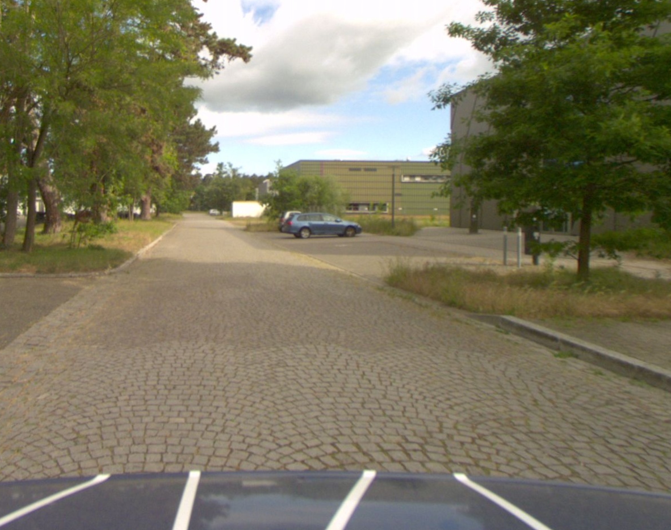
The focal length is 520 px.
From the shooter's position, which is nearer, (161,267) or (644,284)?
(644,284)

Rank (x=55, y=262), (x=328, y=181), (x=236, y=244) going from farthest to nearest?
(x=328, y=181)
(x=236, y=244)
(x=55, y=262)

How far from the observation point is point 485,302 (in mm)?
9081

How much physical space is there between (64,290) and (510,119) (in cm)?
916

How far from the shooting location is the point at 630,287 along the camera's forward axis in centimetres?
1083

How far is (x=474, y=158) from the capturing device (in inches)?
402

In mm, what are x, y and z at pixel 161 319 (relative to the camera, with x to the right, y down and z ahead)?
(-2658, 842, 7536)

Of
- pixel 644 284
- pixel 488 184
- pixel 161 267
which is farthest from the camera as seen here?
pixel 161 267

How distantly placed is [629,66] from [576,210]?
150 inches

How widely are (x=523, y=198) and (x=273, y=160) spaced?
33.1 metres

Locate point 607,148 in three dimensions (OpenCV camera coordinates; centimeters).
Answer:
(351, -165, 820)

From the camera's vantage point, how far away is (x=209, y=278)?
39.4 feet

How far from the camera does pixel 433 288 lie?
1056cm

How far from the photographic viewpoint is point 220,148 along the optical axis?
5125 centimetres

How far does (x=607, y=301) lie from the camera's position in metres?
10.2

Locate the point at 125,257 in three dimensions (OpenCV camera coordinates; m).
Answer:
(-6.31, -0.18, 14.48)

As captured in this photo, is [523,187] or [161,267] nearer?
[523,187]

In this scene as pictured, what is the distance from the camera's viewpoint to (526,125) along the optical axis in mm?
9837

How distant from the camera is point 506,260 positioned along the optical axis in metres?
18.7

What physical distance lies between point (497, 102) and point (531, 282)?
462cm

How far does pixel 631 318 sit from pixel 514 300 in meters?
1.35

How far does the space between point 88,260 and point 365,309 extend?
26.3ft

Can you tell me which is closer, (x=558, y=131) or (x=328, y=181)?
(x=558, y=131)
